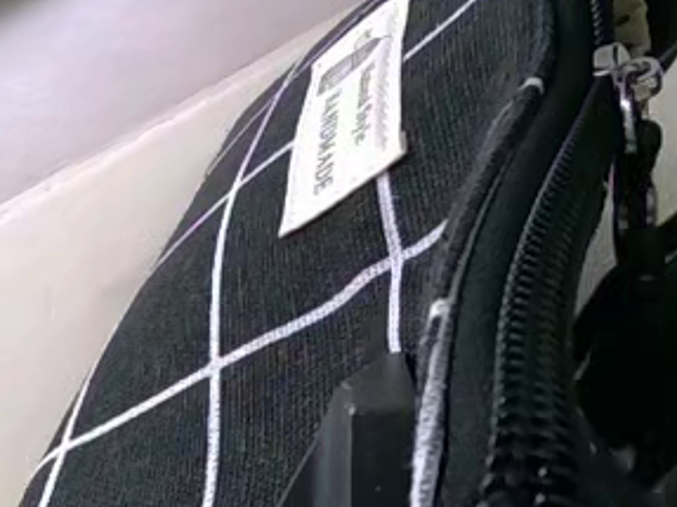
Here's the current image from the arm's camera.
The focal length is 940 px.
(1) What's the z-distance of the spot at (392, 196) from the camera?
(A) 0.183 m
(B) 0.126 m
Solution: B
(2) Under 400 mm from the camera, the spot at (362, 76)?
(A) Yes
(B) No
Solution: A
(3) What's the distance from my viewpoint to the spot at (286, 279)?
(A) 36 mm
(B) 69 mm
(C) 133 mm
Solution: C
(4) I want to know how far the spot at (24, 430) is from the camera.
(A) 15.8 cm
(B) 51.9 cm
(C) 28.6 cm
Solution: A
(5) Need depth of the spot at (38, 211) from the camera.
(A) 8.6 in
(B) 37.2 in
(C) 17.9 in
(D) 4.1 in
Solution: A
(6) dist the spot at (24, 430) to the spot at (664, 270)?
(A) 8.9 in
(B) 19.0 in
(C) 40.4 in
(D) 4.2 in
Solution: D
